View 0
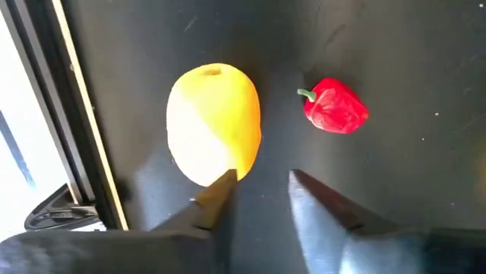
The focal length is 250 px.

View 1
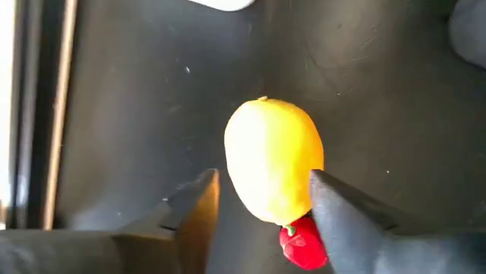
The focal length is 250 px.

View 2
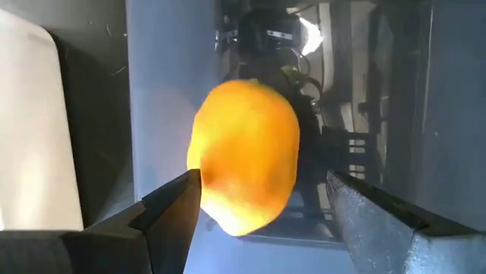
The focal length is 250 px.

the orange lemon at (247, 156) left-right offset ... Left 1 cm
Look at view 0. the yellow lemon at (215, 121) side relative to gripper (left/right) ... Left
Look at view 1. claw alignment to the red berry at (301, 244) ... Right 3 cm, down 6 cm
